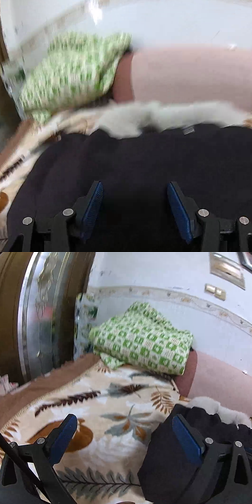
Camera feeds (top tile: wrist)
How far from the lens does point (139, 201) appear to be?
110mm

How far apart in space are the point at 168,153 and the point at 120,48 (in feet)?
1.821

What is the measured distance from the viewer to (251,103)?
1.231ft

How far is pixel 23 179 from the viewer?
304 millimetres

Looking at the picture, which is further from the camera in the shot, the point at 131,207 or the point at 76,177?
the point at 76,177

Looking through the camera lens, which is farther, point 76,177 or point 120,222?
point 76,177

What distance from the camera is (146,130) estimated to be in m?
0.293

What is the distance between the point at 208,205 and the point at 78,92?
1.558ft

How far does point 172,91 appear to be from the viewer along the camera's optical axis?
0.457m

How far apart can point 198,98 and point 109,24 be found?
0.597m

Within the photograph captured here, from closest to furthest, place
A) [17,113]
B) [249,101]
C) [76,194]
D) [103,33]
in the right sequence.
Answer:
[76,194], [249,101], [103,33], [17,113]

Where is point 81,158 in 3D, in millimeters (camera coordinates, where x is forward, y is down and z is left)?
(171, 38, 55)

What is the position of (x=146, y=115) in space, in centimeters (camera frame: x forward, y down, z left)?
(30.2, -2.1, -4.2)

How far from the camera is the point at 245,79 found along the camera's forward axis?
0.366 meters

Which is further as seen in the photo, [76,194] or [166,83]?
[166,83]

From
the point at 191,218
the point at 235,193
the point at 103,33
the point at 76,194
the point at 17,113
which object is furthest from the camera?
the point at 17,113

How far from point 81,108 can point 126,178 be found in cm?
50.2

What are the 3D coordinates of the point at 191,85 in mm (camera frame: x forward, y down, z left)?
(432, -139, -209)

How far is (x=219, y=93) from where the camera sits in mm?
410

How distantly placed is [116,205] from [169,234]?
0.165ft

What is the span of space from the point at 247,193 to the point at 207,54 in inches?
20.03

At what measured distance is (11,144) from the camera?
0.521 metres

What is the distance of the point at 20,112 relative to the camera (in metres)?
0.821
